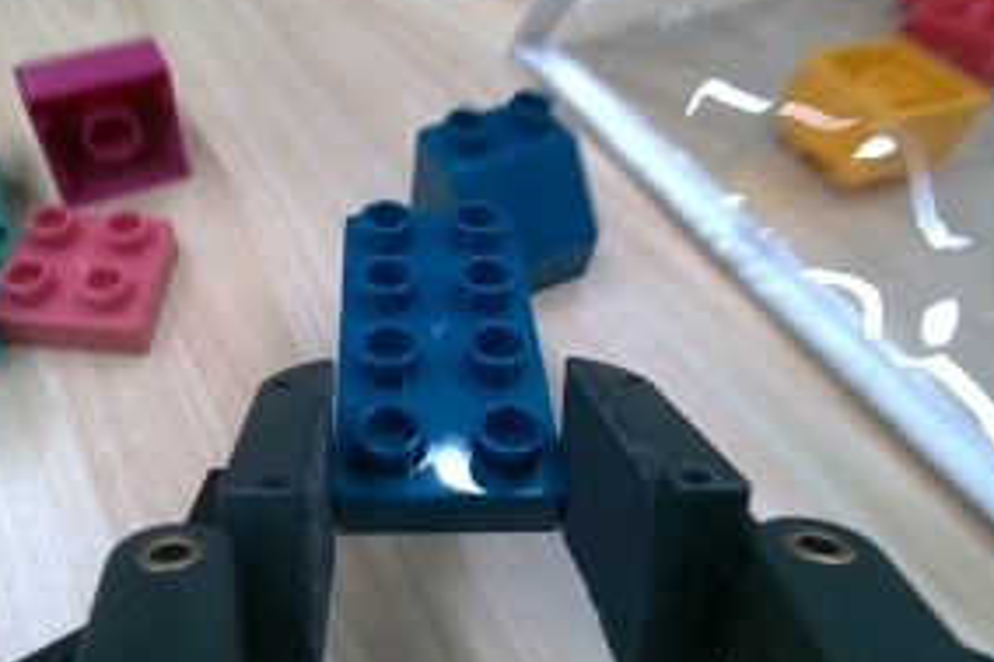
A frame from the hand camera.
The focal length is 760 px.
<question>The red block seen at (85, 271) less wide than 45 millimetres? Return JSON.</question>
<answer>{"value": true}</answer>
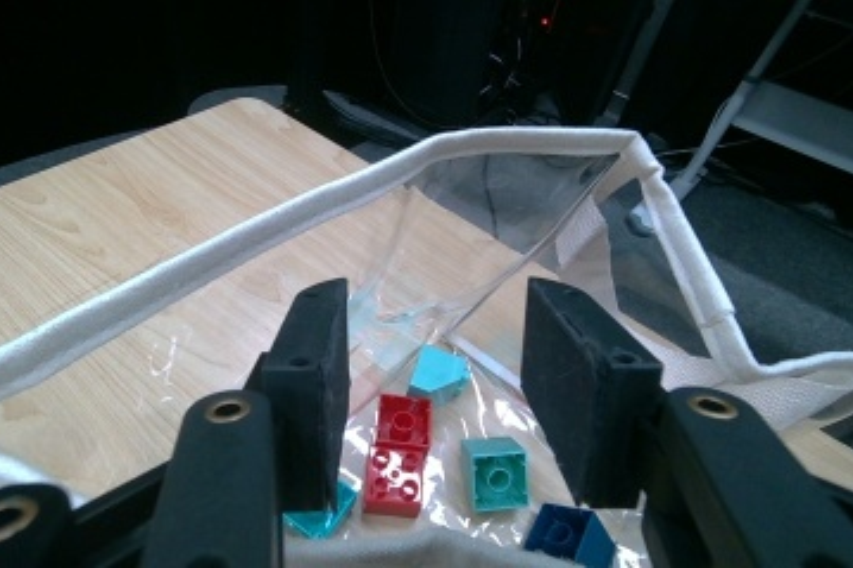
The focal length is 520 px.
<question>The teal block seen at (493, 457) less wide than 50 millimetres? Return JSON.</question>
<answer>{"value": true}</answer>
